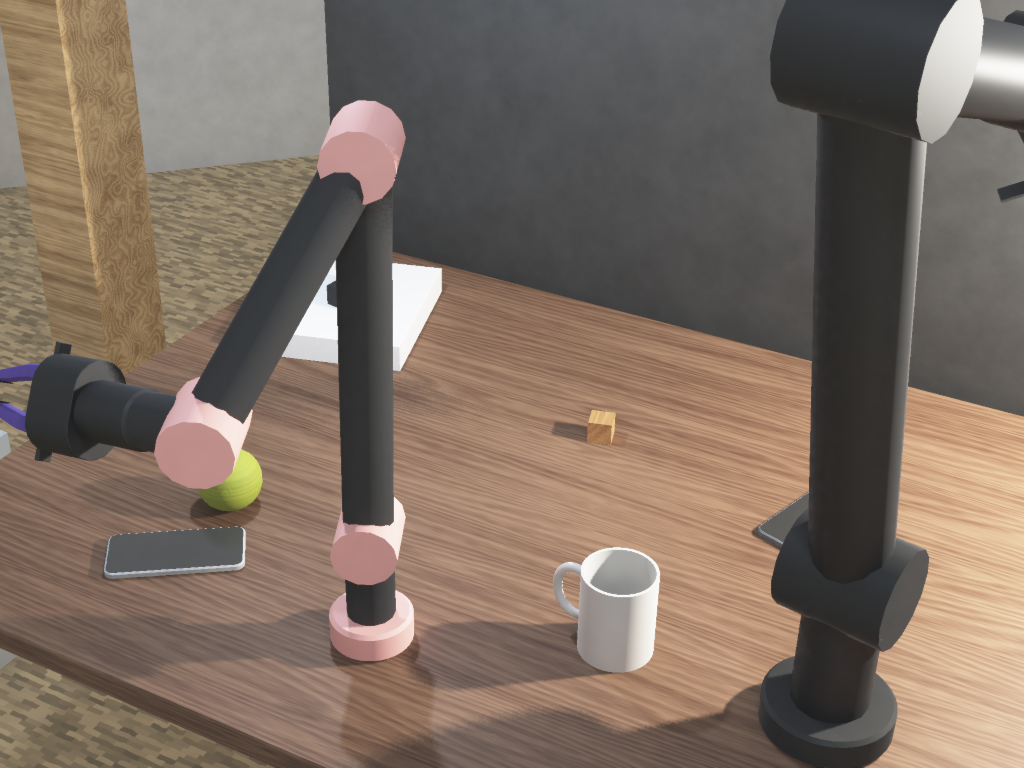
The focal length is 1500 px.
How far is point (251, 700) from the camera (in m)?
1.489
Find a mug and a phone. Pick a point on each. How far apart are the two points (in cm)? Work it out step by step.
Mug: pixel (612, 618), depth ≈ 149.7 cm
Phone: pixel (175, 552), depth ≈ 167.6 cm
Offset across the image ≈ 47.8 cm
Depth offset = 167.6 - 149.7 = 17.9 cm
Distance = sqrt(offset across the image^2 + depth offset^2) = sqrt(47.8^2 + 17.9^2) = 51.0 cm
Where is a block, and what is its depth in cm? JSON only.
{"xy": [601, 427], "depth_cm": 187.9}
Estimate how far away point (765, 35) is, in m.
1.923
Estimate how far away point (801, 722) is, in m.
1.427
